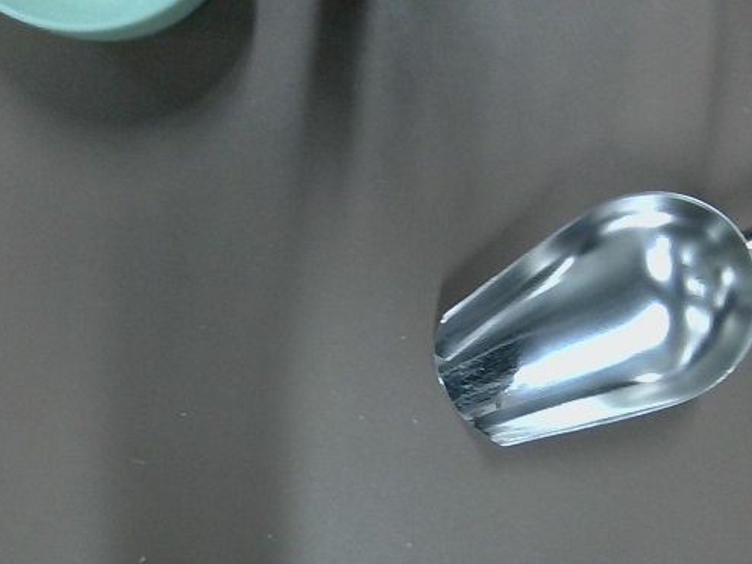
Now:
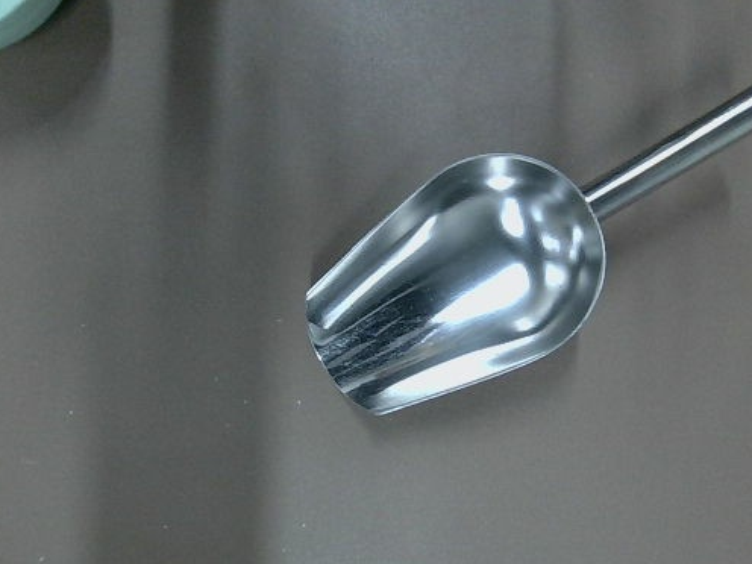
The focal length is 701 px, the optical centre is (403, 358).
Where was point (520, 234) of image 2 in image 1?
[666, 274]
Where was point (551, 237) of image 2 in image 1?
[696, 279]
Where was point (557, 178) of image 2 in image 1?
[715, 218]
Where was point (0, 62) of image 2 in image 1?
[135, 43]
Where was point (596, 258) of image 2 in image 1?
[749, 306]
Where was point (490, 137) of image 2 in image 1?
[635, 166]
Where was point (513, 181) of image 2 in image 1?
[666, 219]
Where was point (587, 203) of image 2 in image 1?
[749, 249]
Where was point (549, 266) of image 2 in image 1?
[691, 309]
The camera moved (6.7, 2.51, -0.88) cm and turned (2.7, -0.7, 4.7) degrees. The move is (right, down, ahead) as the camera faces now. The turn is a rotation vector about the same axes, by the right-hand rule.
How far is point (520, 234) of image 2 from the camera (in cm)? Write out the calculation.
Match in image 1: (666, 274)
Lens distortion: small
Corrected for the turn = (666, 274) rotated by (-2.7, 0.7, -4.7) degrees = (668, 285)
Disparity in x = 668 - 520 = 148 px
Pixels from centre = 668 - 403 = 265 px
Depth = (focal length * move right - pixels from centre * move ahead) / disparity = (701 * 6.7 - 265 * (-0.88)) / 148 = (4696.7 - (-233.2)) / 148 = 4929.9 / 148 = 33.3 cm
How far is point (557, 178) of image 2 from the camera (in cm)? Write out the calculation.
Match in image 1: (715, 218)
Lens distortion: small
Corrected for the turn = (715, 218) rotated by (-2.7, 0.7, -4.7) degrees = (711, 226)
Disparity in x = 711 - 557 = 154 px
Pixels from centre = 711 - 403 = 308 px
Depth = (focal length * move right - pixels from centre * move ahead) / disparity = (701 * 6.7 - 308 * (-0.88)) / 154 = (4696.7 - (-271.04)) / 154 = 4967.74 / 154 = 32.3 cm
